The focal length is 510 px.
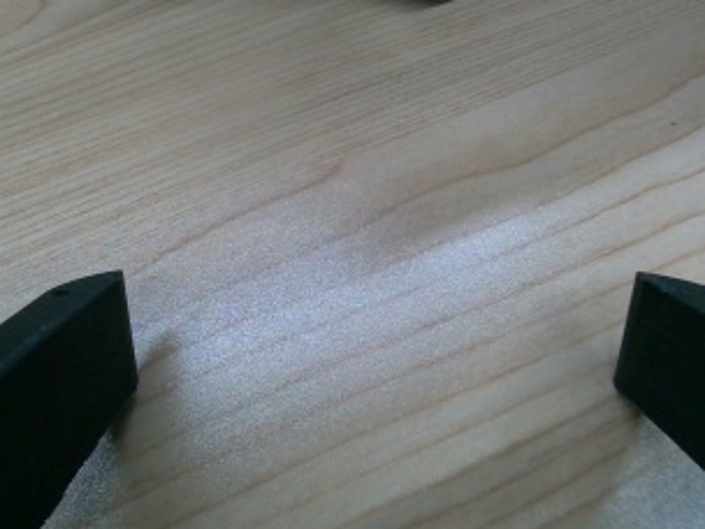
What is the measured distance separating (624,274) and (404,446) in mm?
90

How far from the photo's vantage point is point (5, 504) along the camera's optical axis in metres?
0.073

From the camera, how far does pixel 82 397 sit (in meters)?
0.092

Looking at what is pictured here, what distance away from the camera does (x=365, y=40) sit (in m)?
0.208

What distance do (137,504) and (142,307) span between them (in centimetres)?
5.7

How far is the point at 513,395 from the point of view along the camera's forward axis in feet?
0.483

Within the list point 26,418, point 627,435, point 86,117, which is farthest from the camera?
point 86,117

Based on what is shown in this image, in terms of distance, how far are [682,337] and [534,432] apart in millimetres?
56

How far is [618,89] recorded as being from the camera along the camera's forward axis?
0.656ft

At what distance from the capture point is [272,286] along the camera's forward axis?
159mm

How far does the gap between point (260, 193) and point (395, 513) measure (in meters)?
0.108

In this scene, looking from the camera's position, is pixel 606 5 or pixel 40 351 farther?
pixel 606 5

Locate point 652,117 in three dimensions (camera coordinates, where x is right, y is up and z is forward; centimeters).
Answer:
(11.2, 5.5, 19.4)

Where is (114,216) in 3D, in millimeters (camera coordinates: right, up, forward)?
(-82, 16, 168)

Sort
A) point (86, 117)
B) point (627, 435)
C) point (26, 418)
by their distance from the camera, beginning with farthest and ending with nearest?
1. point (86, 117)
2. point (627, 435)
3. point (26, 418)

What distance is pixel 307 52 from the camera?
20.5 centimetres

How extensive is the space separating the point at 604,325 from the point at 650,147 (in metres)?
0.075

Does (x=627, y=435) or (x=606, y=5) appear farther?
(x=606, y=5)

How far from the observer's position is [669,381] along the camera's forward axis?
0.105 metres

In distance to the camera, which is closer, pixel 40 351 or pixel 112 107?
pixel 40 351

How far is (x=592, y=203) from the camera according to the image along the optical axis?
0.579 feet

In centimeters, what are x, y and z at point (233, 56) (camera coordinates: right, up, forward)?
(-4.9, 8.5, 20.2)

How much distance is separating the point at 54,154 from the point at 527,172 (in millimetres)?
172
